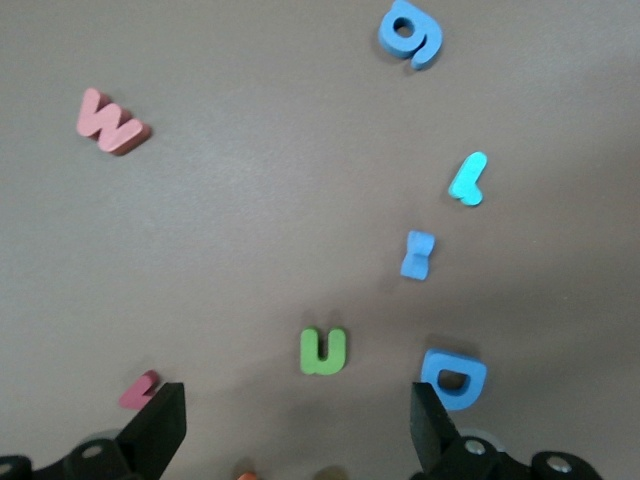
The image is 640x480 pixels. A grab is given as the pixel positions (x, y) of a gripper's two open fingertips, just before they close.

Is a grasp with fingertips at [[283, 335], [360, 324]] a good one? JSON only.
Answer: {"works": true}

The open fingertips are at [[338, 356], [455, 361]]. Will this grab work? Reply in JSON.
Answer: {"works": false, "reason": "finger_hits_object"}

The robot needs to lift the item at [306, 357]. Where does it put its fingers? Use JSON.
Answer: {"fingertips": [[283, 348], [365, 348]]}

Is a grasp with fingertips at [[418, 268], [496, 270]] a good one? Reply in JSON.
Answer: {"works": false, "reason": "misses"}

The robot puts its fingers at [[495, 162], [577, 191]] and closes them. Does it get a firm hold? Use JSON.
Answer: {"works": false, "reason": "misses"}

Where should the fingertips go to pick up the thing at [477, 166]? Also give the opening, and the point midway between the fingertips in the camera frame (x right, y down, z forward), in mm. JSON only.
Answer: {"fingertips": [[430, 174], [498, 183]], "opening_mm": 37, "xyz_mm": [75, -35, 206]}

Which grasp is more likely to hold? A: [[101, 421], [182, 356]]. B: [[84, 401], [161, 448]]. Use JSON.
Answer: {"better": "A", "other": "misses"}

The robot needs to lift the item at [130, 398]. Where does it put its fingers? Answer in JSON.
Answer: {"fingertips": [[121, 369], [163, 408]]}

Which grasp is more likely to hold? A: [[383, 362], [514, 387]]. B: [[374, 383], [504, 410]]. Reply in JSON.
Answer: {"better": "A", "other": "slips"}

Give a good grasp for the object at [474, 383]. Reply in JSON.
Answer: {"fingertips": [[417, 402], [491, 343]]}

